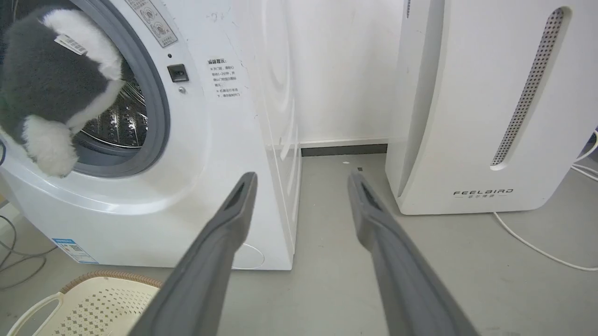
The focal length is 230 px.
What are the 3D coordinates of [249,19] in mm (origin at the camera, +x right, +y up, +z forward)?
(-62, 189, 293)

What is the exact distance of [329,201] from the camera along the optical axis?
29.95 inches

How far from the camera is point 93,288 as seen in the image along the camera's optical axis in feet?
1.484

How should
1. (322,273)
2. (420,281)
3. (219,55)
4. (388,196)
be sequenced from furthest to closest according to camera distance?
(388,196)
(322,273)
(219,55)
(420,281)

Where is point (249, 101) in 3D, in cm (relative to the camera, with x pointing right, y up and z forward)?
(-6.3, 8.4, 29.9)

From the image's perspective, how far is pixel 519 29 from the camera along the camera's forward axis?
348mm

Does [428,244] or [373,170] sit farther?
[373,170]

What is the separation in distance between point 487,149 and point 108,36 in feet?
2.284

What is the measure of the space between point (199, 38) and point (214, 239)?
0.262 metres

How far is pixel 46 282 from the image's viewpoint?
24.28 inches

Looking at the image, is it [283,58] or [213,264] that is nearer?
[213,264]

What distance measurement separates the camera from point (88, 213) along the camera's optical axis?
470 millimetres

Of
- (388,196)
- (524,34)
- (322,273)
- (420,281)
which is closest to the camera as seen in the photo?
(420,281)

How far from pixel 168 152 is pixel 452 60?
0.511 metres

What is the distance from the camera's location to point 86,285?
44.3 cm

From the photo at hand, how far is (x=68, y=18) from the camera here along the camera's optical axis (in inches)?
10.12

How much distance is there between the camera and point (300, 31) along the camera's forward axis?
692 mm

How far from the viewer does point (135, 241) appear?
1.704ft

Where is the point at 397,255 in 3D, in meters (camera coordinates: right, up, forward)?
(0.031, -0.028, 0.071)

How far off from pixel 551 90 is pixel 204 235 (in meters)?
0.616

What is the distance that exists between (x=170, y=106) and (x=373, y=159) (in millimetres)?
756

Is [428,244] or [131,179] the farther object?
[428,244]

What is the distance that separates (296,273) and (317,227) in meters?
0.149
